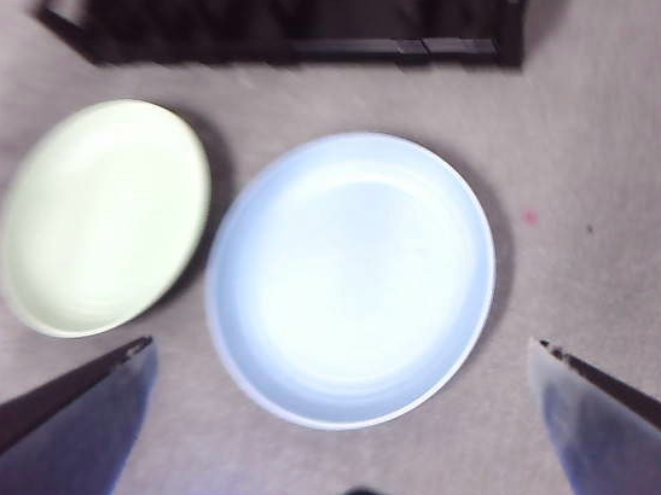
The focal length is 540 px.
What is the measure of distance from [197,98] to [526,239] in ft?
0.993

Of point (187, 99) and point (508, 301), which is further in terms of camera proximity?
point (187, 99)

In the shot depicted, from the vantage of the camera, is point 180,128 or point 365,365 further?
point 180,128

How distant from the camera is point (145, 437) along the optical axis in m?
0.405

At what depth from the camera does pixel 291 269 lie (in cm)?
40.0

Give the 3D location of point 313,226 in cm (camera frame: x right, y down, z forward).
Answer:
(-1.3, -1.6, 40.4)

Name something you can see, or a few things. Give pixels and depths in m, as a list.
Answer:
- green plate (102, 215): 0.476 m
- blue plate (348, 275): 0.383 m
- plate rack (291, 9): 0.450 m

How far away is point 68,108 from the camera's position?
1.743 ft

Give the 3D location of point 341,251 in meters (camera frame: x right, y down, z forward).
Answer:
(0.008, 0.003, 0.391)

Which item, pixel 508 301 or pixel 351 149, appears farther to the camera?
pixel 351 149

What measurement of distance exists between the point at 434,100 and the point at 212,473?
379 mm

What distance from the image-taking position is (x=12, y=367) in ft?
1.526

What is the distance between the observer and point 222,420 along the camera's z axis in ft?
1.268

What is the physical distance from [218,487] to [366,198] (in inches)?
13.73

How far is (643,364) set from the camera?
307 millimetres

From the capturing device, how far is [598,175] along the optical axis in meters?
0.343

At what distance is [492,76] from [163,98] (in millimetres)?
285

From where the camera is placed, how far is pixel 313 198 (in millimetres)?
411
